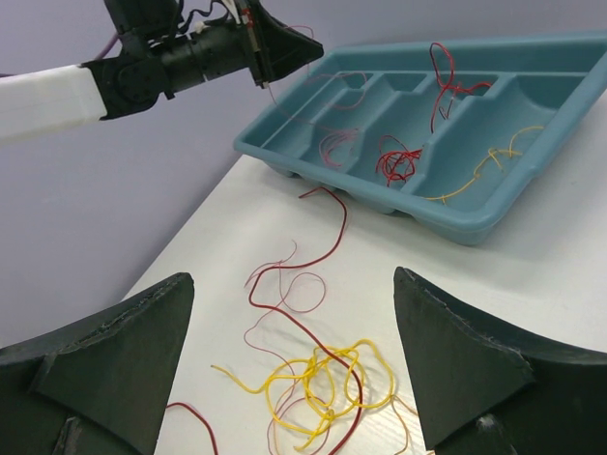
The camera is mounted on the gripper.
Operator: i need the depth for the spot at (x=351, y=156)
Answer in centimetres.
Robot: 55.6 centimetres
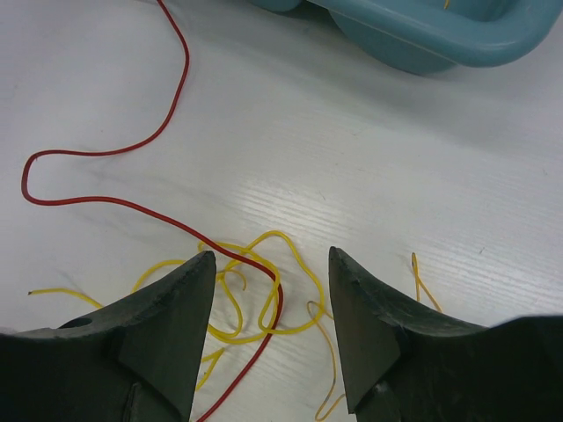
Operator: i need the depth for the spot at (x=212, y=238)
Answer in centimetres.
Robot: 27.0 centimetres
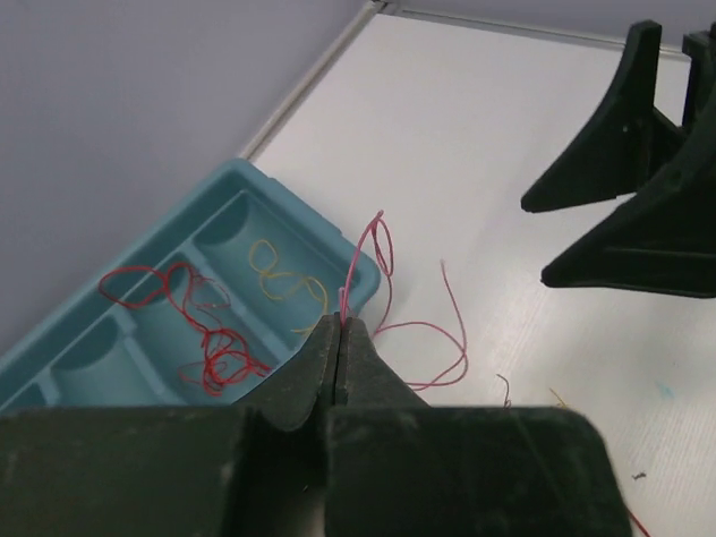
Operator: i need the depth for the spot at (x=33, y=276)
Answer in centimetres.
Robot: 55.2 centimetres
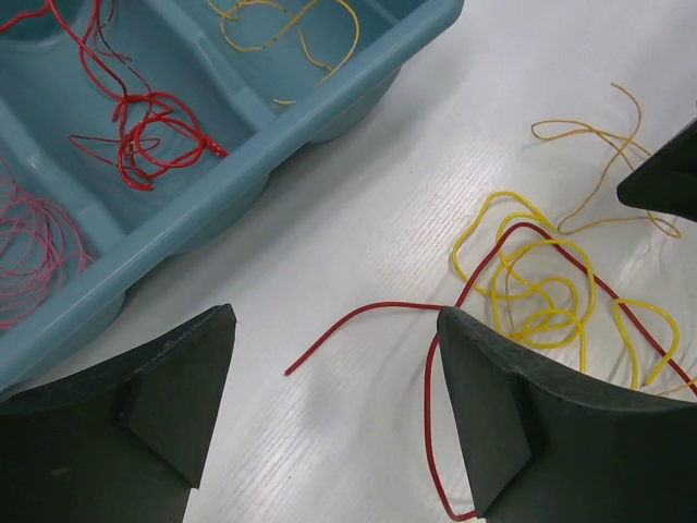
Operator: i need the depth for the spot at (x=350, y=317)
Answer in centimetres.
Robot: 28.2 centimetres
